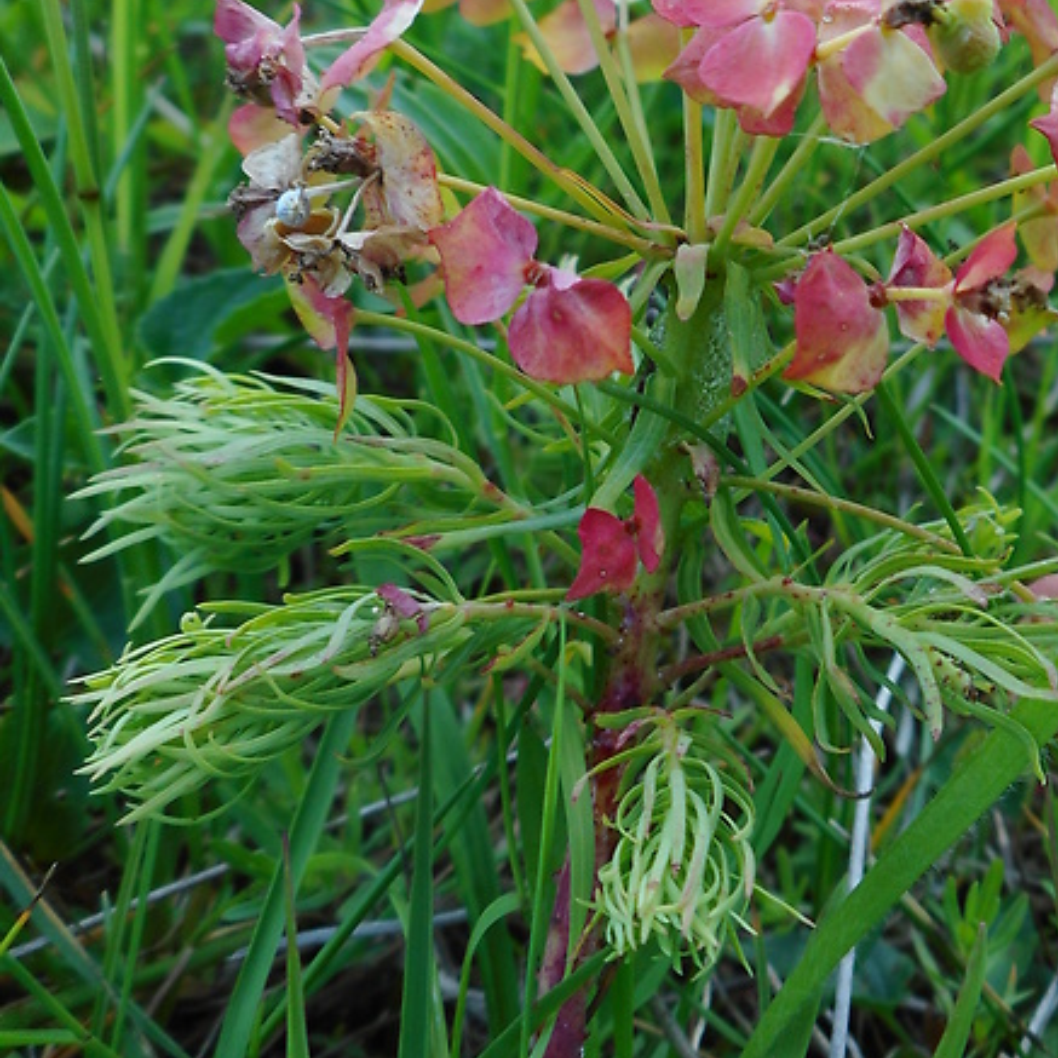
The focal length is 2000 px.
(1) How far away does the spot at pixel [761, 277] sit from the point where this was shot? Use a full sentence.
Solution: The distance from the camera to the spot at pixel [761, 277] is 13.4 cm.
(2) Please verify whether the lens is less than 6.2 cm from the narrow linear leaf at [882, 899]. Return a boolean.
Solution: False
(3) For this image, determine the depth of the spot at pixel [669, 364]. Use a full sentence.
Solution: The spot at pixel [669, 364] appears at a camera distance of 13.5 cm.
(4) Camera-to-green stem at [519, 141] range? Use a full sentence.
Solution: Measured from the camera, the green stem at [519, 141] is 13.2 cm away.
(5) need distance the spot at pixel [669, 364] to the narrow linear leaf at [882, 899]
Use a full sentence.
Solution: Taking depth into account, the spot at pixel [669, 364] and the narrow linear leaf at [882, 899] are 3.9 cm apart.
(6) Is the whorl of leaves at [267, 473] less than 30 cm away from where the picture was taken? Return a boolean.
Solution: True
